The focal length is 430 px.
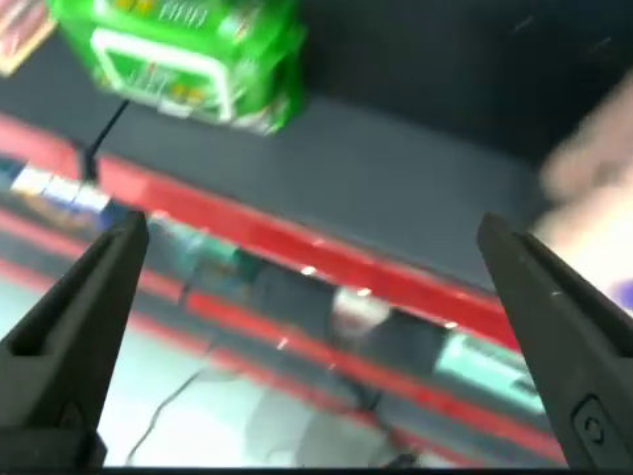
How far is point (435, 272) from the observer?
0.351 metres

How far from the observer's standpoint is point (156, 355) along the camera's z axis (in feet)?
3.706

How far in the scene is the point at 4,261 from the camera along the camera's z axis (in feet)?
3.344

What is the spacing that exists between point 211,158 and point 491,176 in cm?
24.8

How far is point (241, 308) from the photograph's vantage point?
72.2 cm

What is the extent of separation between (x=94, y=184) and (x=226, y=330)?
2.235 ft

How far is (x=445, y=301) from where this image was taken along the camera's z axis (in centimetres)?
35.7

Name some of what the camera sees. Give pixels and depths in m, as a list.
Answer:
- green wipes pack (185, 53): 0.322 m

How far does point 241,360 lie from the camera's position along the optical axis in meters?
1.015

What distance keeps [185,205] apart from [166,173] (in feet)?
0.104

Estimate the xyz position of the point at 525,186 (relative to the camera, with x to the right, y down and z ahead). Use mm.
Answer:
(182, -44, 393)

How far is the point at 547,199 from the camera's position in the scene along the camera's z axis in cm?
39.0

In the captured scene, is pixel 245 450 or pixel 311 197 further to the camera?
pixel 245 450

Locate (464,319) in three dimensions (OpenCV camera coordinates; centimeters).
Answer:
(12.1, 6.8, 36.3)

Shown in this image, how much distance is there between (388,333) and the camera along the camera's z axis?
2.393 ft

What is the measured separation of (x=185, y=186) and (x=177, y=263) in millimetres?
362

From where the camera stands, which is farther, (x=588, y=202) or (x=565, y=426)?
(x=588, y=202)

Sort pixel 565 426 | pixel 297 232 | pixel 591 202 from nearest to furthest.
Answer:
pixel 565 426 < pixel 591 202 < pixel 297 232
